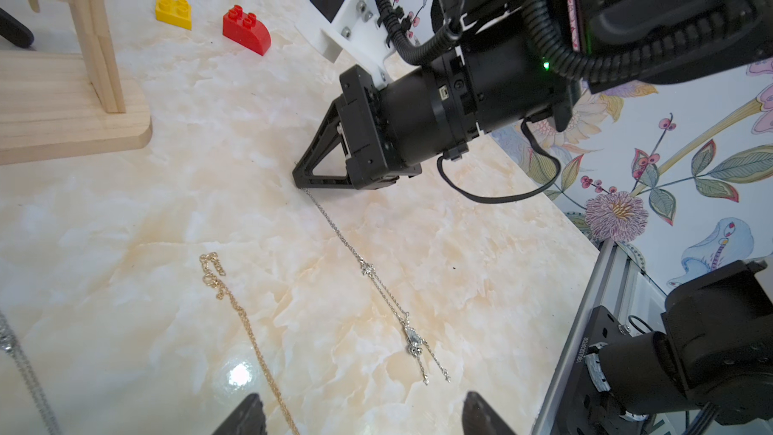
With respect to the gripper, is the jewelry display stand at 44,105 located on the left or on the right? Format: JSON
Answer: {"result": "left"}
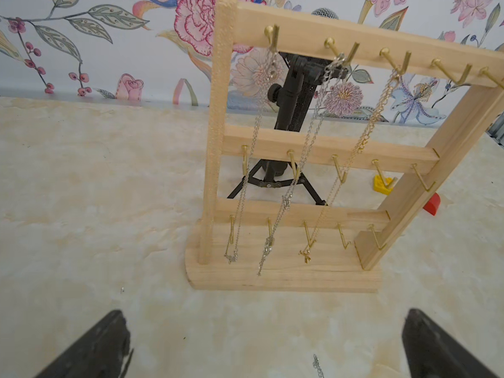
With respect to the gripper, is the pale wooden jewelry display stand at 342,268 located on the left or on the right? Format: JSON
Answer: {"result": "right"}
